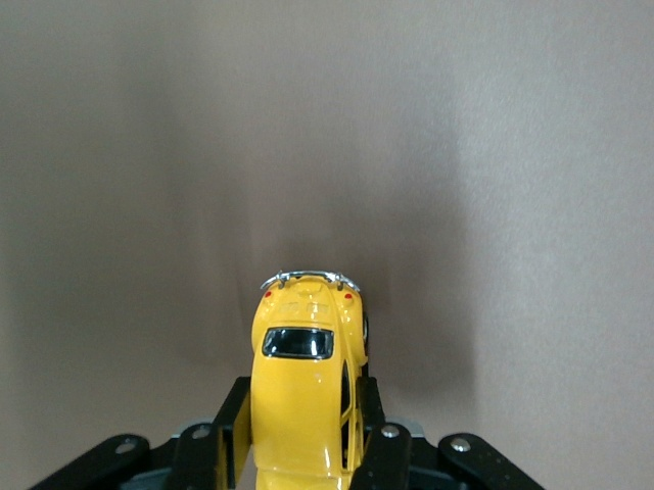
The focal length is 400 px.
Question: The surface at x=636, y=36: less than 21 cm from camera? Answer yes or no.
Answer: Yes

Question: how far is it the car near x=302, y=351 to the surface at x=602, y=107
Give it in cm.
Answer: 13.9 cm

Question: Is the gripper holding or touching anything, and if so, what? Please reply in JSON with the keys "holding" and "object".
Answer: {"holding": true, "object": "yellow toy car"}

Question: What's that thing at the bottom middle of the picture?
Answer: It's a shiny yellow toy car with dark windows.

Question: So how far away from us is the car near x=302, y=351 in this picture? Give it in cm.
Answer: 13.8 cm

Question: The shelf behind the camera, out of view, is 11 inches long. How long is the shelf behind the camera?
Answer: 11 inches

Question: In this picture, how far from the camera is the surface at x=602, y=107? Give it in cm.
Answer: 14.2 cm

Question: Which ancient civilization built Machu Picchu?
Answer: Machu Picchu was built by the Inca.

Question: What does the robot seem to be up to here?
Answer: It seems to be picking up or carrying something over a plain surface.

